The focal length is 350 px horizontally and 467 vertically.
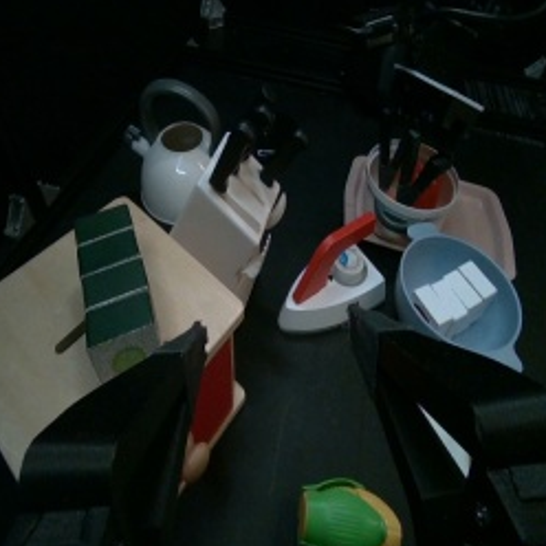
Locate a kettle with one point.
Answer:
(177, 146)

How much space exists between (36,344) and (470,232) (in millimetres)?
562

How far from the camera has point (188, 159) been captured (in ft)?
1.492

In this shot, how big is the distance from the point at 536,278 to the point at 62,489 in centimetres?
59.5

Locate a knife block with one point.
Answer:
[232, 201]

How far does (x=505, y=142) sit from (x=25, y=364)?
78.9 centimetres

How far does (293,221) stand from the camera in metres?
0.532

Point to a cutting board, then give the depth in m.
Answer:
(78, 368), 0.252 m

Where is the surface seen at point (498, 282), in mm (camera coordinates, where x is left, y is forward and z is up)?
(-272, 413, -9)

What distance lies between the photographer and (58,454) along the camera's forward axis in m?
0.060

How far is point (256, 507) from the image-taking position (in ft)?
1.073

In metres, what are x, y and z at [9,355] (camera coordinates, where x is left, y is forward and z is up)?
(0.195, 0.252, -0.046)

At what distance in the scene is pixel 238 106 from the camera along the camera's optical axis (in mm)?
680

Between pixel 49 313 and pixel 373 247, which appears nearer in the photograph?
pixel 49 313

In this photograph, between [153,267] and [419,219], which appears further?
[419,219]

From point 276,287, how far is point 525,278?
35.6 centimetres

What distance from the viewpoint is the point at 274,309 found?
44.9cm

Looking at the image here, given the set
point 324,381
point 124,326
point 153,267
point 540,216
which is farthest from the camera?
point 540,216

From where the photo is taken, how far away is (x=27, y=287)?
28.4 cm

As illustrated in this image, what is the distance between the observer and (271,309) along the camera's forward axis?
44.8cm
